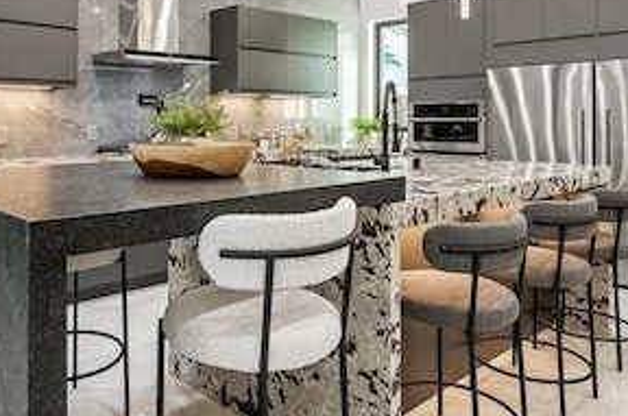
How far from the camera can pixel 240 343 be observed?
4.91 feet

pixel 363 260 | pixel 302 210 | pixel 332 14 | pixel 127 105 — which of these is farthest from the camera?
pixel 332 14

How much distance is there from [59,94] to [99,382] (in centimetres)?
232

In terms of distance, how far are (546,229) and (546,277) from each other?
28cm

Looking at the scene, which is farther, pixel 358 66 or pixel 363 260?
pixel 358 66

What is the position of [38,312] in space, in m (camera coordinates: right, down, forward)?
(-0.51, 0.19, 1.08)

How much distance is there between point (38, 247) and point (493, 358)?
8.53 ft

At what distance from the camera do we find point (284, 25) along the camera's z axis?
5.59 meters

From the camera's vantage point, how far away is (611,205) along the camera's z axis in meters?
3.03

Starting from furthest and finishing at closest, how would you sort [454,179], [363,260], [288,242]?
[454,179], [363,260], [288,242]

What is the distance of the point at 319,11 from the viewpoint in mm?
6490

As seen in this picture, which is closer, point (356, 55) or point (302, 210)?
point (302, 210)

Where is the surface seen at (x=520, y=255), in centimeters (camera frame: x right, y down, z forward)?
(65, 14, 216)

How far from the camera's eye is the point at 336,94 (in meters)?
6.57

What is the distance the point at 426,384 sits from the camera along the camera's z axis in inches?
99.9

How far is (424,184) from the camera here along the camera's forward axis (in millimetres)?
2502

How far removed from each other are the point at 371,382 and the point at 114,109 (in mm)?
3348

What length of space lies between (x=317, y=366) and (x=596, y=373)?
4.88ft

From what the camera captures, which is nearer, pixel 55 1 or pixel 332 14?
pixel 55 1

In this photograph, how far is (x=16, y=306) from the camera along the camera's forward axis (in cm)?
111

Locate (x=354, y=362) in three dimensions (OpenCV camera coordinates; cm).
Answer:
(11, 49, 214)

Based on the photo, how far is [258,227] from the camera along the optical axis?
130cm

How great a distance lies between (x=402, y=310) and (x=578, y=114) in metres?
3.29
